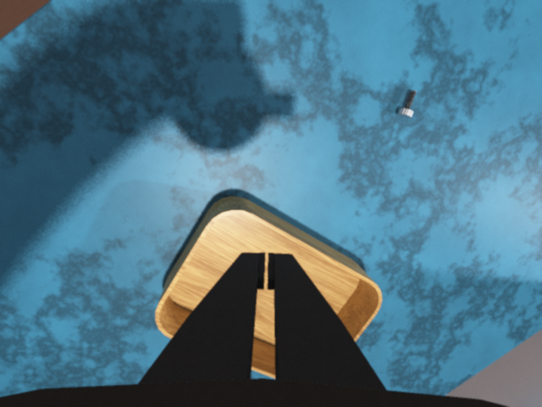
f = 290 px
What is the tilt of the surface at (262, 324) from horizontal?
~0°.
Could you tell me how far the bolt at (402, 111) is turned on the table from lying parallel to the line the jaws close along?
~74°.
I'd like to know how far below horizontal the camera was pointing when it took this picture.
~71°.
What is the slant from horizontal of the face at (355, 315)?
~90°.
